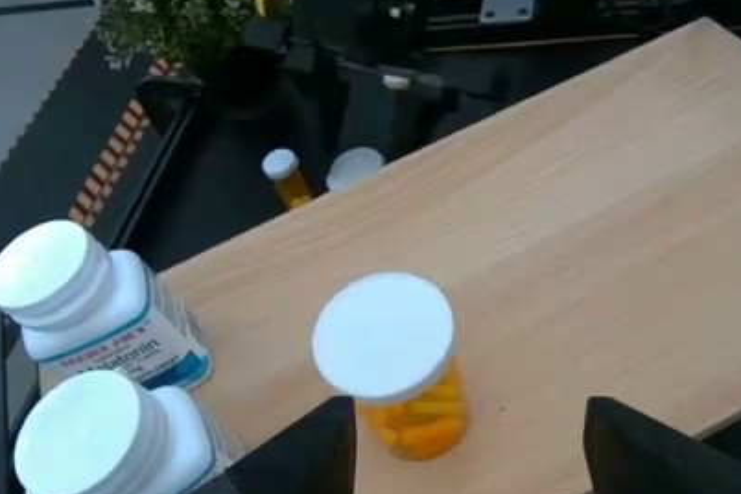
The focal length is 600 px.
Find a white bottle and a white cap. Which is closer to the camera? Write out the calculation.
White bottle: at (85, 299), depth ~ 21.0 cm
White cap: at (384, 330), depth ~ 18.4 cm
Depths: 18.4 < 21.0
Closer to the camera: white cap
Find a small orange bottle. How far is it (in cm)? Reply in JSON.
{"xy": [282, 164], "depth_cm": 46.4}
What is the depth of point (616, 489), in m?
0.091
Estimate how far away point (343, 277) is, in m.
0.283
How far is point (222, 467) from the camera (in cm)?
19.4
